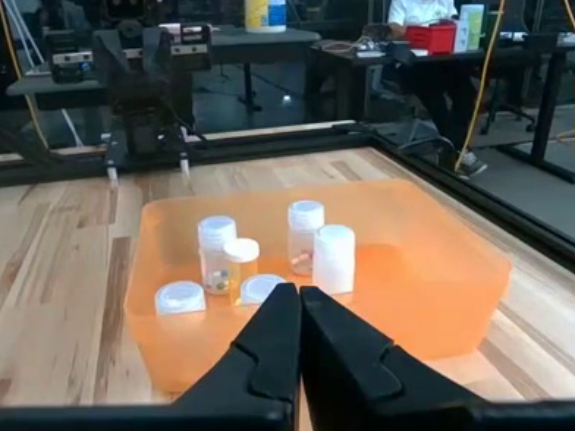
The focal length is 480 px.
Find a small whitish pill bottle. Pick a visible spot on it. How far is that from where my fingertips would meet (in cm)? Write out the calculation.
Where the fingertips would meet: pixel (303, 302), depth: about 10.9 cm
Small whitish pill bottle: pixel (216, 227), depth: about 38.7 cm
Ahead = object depth - fingertip depth = 38.7 - 10.9 = 27.8 cm
Right of the fingertips: about -4.4 cm
Down from the fingertips: about -1.4 cm
Total distance = sqrt(ahead^2 + right^2 + down^2) = sqrt(27.8^2 + (-4.4)^2 + (-1.4)^2) = 28.2 cm
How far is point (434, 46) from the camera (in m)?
2.52
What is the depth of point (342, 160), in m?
0.75
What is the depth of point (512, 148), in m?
3.34
